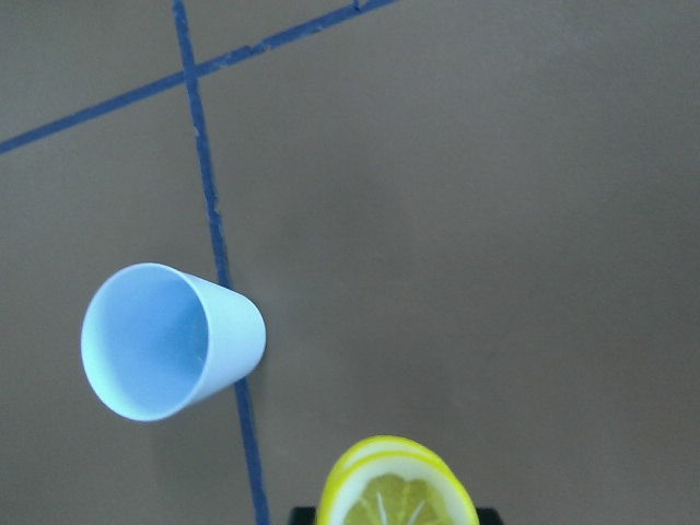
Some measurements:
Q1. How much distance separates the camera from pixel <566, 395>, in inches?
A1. 10.7

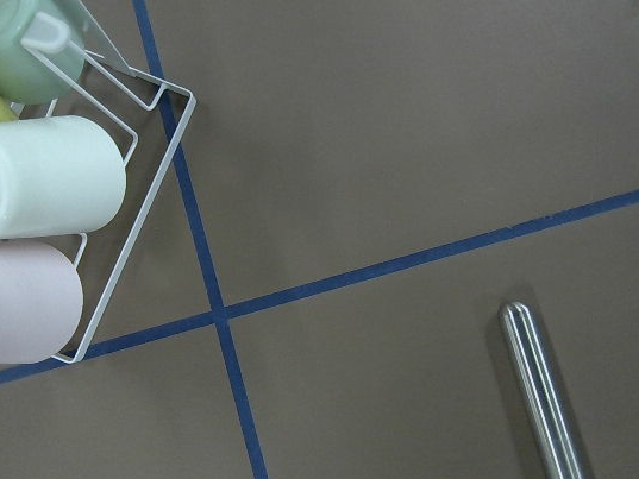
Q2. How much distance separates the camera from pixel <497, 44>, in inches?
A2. 17.8

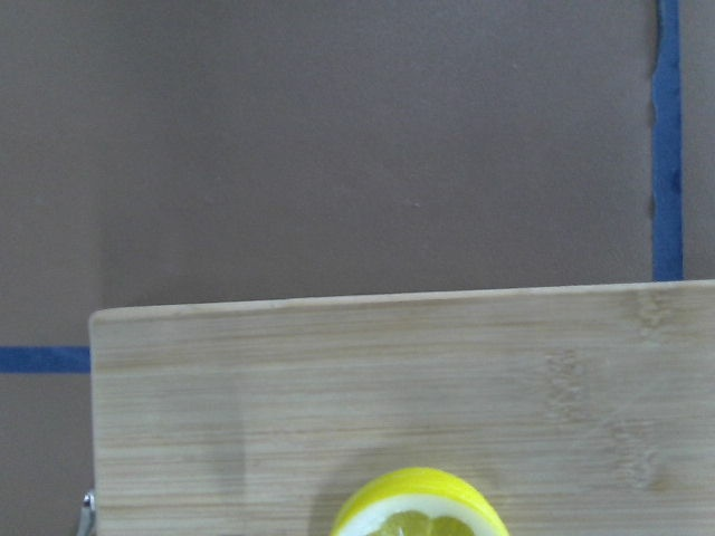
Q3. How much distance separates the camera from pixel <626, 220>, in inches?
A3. 7.2

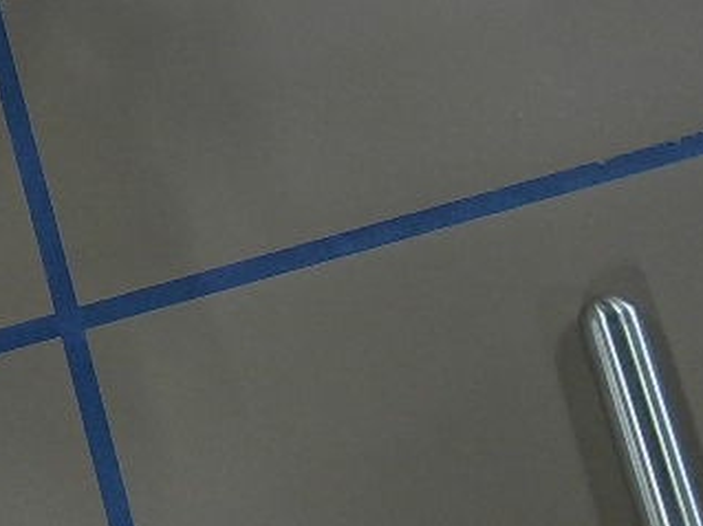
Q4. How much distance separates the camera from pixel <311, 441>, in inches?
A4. 16.8

